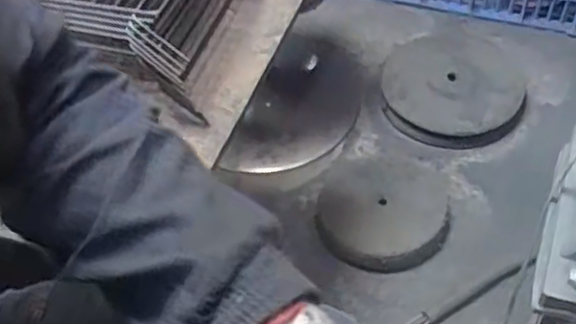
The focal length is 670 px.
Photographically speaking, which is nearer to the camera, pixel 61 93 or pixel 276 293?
pixel 276 293

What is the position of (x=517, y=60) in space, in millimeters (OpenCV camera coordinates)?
(495, -220, 1406)

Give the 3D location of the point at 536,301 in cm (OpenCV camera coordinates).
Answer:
(19.3, 10.8, 49.5)

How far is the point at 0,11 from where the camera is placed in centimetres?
36.5

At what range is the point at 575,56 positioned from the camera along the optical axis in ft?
4.507

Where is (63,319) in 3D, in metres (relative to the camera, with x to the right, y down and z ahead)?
(-0.164, 0.118, 0.519)

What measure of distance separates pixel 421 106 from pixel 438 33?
0.809ft

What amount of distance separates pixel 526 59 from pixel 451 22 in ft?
0.612

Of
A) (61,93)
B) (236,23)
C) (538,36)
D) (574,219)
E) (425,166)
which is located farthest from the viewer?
(538,36)

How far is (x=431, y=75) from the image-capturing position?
4.460 ft

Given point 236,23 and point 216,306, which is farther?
point 236,23

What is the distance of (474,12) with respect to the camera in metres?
1.542

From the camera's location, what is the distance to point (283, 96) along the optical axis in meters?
1.354

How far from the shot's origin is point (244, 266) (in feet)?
1.186

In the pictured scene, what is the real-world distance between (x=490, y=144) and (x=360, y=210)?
0.305 metres

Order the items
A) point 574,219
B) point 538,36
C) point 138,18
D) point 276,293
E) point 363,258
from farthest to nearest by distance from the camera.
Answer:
point 538,36
point 363,258
point 138,18
point 574,219
point 276,293

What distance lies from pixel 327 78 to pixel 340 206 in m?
0.349

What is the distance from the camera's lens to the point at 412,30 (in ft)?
4.913

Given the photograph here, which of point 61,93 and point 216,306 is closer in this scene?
point 216,306

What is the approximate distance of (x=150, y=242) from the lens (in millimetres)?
372

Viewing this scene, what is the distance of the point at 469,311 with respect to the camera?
3.464ft

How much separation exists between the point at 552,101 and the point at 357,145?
1.378 ft

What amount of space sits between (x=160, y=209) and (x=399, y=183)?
0.813 meters
